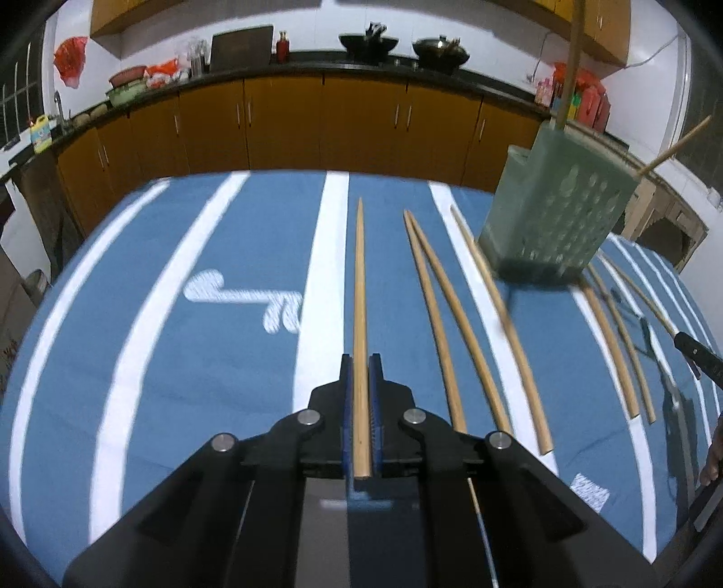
Tell me whether the spot at (372, 234) is closer to the camera than the spot at (304, 345).
[1] No
[2] Yes
Answer: [1]
Tell me whether the spot at (342, 416) is closer to the camera than the spot at (452, 110).
[1] Yes
[2] No
Answer: [1]
Tell me whether the spot at (347, 305) is closer to the camera than the spot at (550, 283).
[1] No
[2] Yes
Answer: [2]
How much distance separates the camera from the spot at (165, 241)?
[1] 8.7 inches
[2] 4.5 inches
Answer: [1]
I want to know how far the spot at (165, 241) is from the spot at (347, 305).
[1] 7.7 inches
[2] 4.0 inches
Answer: [1]
I need the actual distance from the spot at (452, 110) to the spot at (372, 234), not the on-screen one.
[1] 10.8 inches
[2] 48.5 inches
[3] 22.9 inches
[4] 102.6 inches
Answer: [2]
How far apart are the spot at (550, 283) and the spot at (304, 345) in real space, point to point?
[1] 9.5 inches
[2] 46.0 inches
[3] 20.9 inches
Answer: [1]
